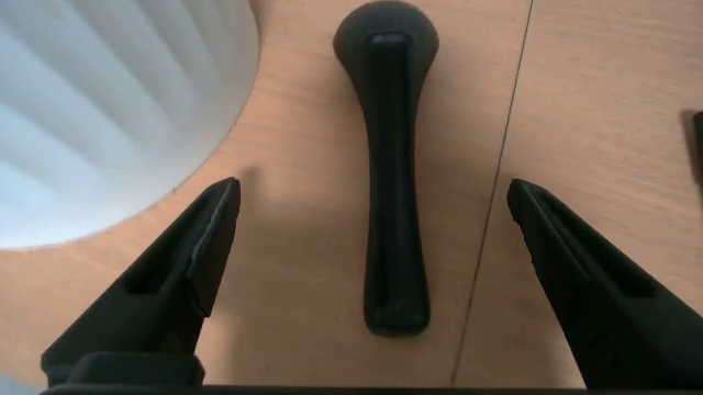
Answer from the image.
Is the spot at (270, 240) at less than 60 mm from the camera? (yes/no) No.
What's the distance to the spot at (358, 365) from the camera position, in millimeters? 134 mm.
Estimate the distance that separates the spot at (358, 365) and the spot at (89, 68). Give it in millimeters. 138 mm.
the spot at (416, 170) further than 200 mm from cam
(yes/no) No.
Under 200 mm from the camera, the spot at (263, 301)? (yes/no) Yes.
